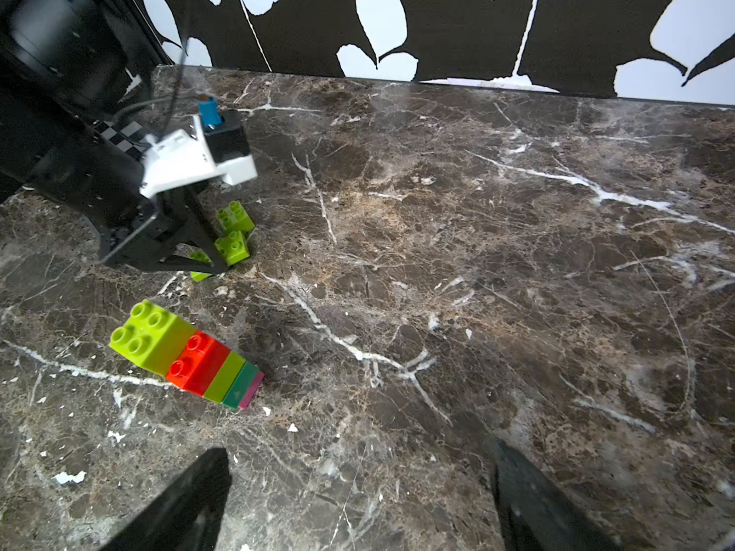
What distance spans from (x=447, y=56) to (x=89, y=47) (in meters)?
0.424

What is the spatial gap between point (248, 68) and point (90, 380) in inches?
23.01

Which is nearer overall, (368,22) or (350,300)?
(350,300)

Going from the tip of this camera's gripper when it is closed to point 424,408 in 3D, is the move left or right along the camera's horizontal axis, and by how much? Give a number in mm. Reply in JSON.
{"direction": "right", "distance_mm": 47}

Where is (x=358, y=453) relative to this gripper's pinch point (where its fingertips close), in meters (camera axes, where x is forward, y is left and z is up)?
(0.138, 0.005, -0.074)

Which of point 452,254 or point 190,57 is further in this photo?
point 190,57

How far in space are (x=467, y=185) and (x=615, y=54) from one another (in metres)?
0.237

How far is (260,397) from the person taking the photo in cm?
26.5

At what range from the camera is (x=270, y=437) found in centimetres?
24.7

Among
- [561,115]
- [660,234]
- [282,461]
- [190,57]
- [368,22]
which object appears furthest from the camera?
[190,57]

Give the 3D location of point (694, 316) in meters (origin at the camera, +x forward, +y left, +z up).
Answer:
(0.245, -0.251, -0.029)

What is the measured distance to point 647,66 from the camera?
37.5 cm

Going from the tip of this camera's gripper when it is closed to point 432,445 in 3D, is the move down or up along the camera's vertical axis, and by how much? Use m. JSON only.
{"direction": "down", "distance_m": 0.065}

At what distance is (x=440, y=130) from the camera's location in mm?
401

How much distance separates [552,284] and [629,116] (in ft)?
0.763

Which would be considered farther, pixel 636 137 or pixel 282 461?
pixel 636 137

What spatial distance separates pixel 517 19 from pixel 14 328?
701 mm

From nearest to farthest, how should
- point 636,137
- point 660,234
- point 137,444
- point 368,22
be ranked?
point 137,444 < point 660,234 < point 636,137 < point 368,22

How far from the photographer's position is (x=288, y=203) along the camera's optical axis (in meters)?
0.380

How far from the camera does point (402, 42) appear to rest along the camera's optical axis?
46.8 cm

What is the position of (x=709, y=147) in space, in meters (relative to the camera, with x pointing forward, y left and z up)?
(0.321, -0.339, 0.118)

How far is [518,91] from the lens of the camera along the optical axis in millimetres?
414

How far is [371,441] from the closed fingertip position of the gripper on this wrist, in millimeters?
156

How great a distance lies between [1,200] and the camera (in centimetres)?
50.7

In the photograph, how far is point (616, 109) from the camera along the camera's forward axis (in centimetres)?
36.9

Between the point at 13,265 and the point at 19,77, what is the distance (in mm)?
371

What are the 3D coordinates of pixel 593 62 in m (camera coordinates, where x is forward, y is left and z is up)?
(0.393, -0.276, 0.243)
